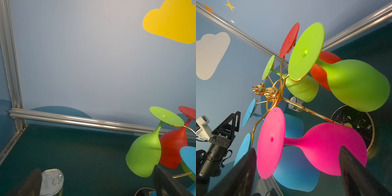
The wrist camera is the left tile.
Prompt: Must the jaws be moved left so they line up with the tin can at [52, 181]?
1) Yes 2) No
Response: 1

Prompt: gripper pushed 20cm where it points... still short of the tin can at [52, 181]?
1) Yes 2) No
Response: 2

